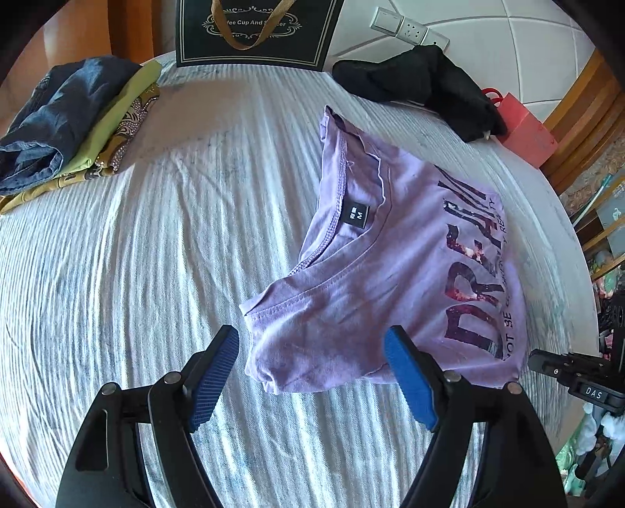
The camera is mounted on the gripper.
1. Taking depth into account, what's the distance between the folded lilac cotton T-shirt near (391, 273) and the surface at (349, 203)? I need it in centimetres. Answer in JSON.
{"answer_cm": 6.1}
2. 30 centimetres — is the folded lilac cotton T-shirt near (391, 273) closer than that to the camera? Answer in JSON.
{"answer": true}
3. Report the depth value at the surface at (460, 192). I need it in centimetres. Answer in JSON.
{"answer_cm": 22.9}
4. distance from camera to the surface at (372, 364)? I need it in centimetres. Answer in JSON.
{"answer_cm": 13.6}
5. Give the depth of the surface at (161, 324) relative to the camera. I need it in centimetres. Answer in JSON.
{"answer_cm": 13.9}
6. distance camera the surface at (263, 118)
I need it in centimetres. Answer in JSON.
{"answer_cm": 24.1}
